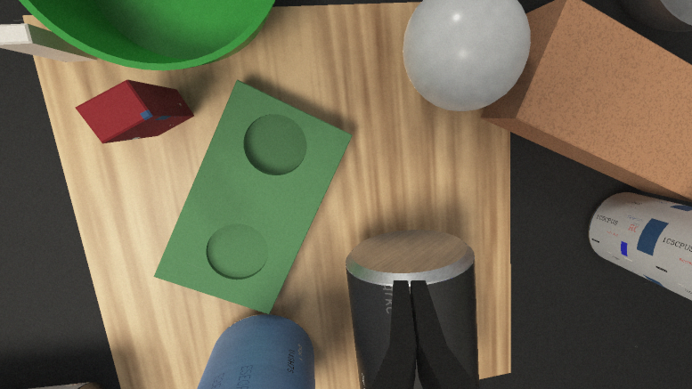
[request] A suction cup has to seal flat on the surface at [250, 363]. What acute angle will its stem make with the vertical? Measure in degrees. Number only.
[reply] 90
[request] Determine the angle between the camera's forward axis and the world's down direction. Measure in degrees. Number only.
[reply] 13
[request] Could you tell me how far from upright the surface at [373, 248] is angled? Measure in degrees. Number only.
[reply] 0
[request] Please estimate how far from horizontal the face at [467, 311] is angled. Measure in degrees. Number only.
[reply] 37
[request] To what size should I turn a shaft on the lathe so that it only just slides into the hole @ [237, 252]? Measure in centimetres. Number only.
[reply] 3.5
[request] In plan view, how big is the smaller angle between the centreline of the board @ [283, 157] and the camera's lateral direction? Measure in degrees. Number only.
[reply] 65
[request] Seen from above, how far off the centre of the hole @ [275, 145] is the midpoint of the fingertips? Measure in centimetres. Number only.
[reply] 6.3
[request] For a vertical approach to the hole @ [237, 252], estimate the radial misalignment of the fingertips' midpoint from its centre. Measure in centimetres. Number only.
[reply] 7.6
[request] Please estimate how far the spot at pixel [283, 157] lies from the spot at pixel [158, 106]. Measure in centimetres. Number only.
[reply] 7.0
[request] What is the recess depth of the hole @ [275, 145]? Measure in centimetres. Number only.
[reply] 0.7
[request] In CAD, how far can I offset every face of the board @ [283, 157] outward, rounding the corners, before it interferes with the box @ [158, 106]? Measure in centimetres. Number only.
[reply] 1.6
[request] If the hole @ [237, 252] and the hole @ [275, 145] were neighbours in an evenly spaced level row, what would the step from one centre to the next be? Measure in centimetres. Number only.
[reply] 6.7
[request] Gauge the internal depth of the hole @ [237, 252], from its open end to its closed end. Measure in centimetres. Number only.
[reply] 0.3
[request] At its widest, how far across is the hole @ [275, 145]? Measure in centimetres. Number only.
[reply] 3.5
